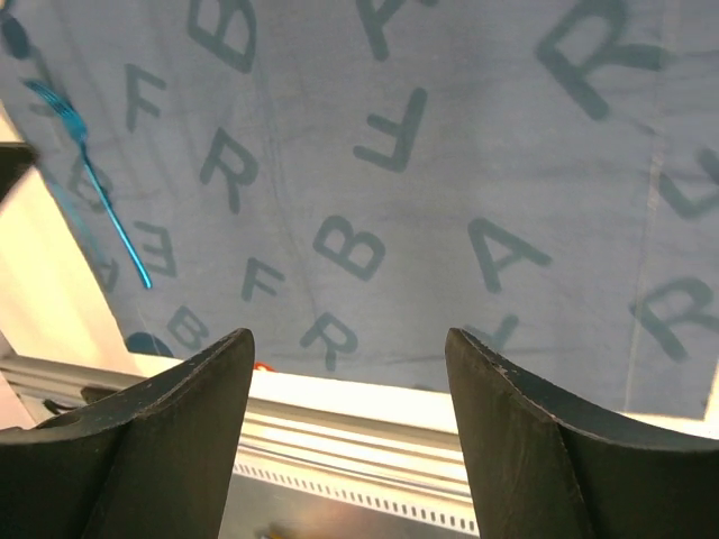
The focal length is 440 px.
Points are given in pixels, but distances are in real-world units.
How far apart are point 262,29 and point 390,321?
0.774 ft

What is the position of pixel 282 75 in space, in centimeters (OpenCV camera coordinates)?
(-5.2, -13.4, 29.6)

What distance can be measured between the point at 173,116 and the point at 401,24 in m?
0.195

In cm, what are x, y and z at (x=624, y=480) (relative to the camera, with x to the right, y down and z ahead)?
(3.2, 2.5, 5.2)

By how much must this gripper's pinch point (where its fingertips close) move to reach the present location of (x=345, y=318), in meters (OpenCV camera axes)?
(-0.009, 0.019, 0.239)

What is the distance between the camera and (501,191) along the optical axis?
0.930 feet

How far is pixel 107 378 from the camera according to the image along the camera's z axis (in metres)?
0.614

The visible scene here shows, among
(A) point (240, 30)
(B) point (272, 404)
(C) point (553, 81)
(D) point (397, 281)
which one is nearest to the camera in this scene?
(C) point (553, 81)

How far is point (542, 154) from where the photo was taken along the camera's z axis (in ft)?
0.865

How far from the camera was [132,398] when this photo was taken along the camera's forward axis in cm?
8.7

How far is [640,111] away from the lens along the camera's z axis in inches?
9.28

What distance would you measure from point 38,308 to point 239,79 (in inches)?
18.82

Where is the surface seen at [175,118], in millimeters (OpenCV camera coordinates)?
(-145, -122, 345)

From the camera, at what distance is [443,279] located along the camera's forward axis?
1.091 ft

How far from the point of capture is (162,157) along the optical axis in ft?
1.216

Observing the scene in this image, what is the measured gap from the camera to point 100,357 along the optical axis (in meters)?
0.588

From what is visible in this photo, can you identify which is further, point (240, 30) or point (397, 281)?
point (397, 281)

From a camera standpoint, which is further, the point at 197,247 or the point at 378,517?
the point at 378,517

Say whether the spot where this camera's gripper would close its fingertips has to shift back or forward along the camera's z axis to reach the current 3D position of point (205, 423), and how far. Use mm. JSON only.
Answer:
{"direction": "back", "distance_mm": 50}

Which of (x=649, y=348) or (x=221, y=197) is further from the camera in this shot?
(x=221, y=197)

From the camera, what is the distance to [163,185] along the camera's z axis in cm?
38.7

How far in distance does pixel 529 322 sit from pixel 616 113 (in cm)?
15.2

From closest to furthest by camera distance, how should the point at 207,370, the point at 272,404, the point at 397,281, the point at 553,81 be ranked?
the point at 207,370, the point at 553,81, the point at 397,281, the point at 272,404

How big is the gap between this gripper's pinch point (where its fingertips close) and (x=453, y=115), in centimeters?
18.0

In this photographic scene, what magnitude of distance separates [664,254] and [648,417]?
0.139m

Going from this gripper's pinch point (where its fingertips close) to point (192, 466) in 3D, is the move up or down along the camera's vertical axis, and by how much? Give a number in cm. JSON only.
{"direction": "down", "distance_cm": 2.1}

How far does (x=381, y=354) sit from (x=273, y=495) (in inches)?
13.25
